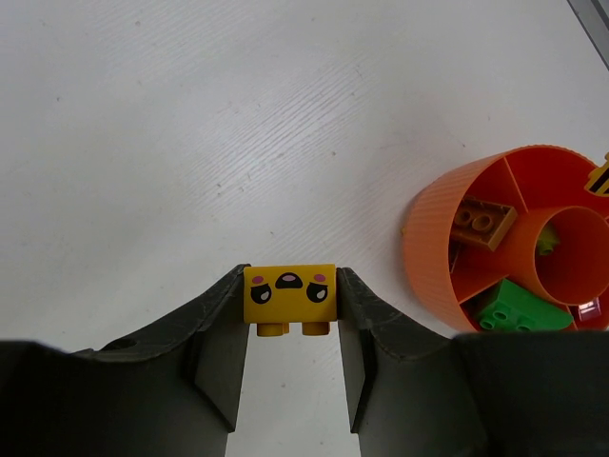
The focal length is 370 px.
- how far away is point (350, 48) from the camera in this shot
Report lengths in m. Answer in a sentence.
- Point (350, 48) appears at a camera distance of 0.32 m.
- Which is the far one, point (41, 318) or point (450, 92)? Answer in a sentence.
- Between point (41, 318) and point (450, 92), the more distant from the lens is point (450, 92).
- Estimate how far from the lens point (4, 112) is. Report lengths in m. Answer in a sentence.
- Point (4, 112) lies at roughly 0.28 m from the camera.
- Checking: how far is point (558, 233) from my camera right now? Report lengths in m. Answer in a sentence.
- Seen from the camera, point (558, 233) lies at a depth of 0.26 m.
- Depth reading at point (396, 169)? Report lengths in m. Answer in a sentence.
- Point (396, 169) sits 0.33 m from the camera.
- How far is point (218, 288) from where the picture was taken? Report lengths in m. Answer in a sentence.
- From the viewpoint of this photo, point (218, 288) is 0.12 m away.
